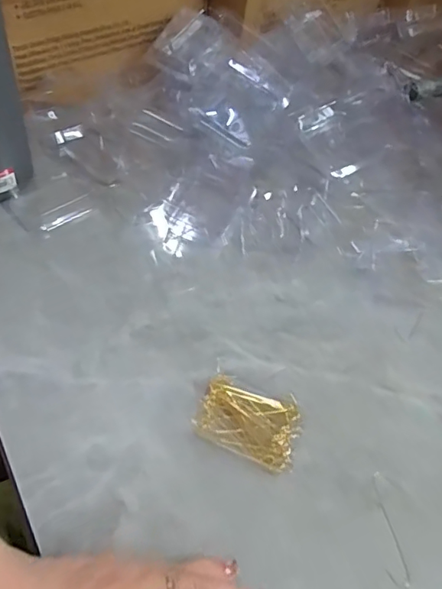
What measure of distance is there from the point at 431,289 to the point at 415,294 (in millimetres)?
20

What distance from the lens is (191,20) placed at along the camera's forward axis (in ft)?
1.87

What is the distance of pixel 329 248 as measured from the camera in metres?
0.49

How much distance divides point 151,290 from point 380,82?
0.42m

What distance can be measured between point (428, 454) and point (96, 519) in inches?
9.27

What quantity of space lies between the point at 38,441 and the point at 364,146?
42.0 cm

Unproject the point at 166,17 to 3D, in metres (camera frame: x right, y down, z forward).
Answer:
(-0.067, -0.345, 0.575)

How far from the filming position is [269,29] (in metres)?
0.59

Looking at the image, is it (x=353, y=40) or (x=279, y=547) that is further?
(x=353, y=40)

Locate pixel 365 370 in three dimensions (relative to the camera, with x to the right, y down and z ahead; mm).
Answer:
(115, 57, 430)

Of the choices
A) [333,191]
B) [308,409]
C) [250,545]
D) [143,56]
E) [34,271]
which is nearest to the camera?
[250,545]

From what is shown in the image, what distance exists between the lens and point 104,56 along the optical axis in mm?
562

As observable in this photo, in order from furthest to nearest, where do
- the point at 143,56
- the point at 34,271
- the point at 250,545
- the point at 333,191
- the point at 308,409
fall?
the point at 143,56, the point at 333,191, the point at 34,271, the point at 308,409, the point at 250,545

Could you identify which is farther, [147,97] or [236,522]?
[147,97]

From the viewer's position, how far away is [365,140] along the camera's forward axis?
53.8 cm

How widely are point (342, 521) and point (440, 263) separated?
0.26 metres

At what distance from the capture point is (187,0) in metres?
0.57

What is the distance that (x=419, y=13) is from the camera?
62.2cm

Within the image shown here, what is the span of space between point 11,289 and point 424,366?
0.35 m

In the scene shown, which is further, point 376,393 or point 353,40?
point 353,40

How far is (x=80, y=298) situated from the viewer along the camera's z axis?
17.08 inches

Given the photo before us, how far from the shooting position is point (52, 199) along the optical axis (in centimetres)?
49.0

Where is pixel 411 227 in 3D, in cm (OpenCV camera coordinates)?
(19.3, -7.0, 51.6)
